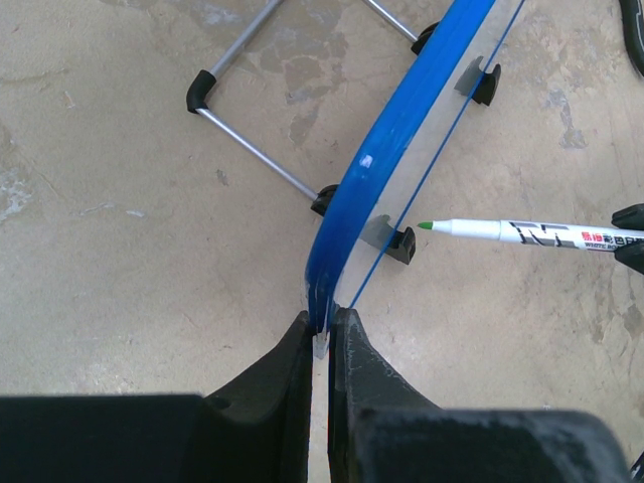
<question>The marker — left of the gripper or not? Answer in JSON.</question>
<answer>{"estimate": false}</answer>
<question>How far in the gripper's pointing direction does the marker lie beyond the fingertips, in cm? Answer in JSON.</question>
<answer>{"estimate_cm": 4.0}</answer>
